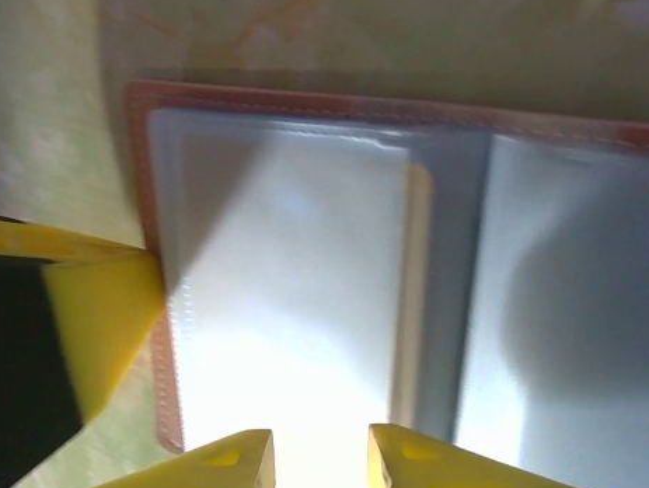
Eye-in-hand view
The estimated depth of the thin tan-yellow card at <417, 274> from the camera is 4 in.
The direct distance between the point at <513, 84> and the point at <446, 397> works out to 2 in.
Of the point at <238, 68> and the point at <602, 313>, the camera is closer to the point at <602, 313>.
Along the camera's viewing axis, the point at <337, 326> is 4 in out.
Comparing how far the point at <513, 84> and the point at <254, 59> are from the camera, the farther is the point at <254, 59>.
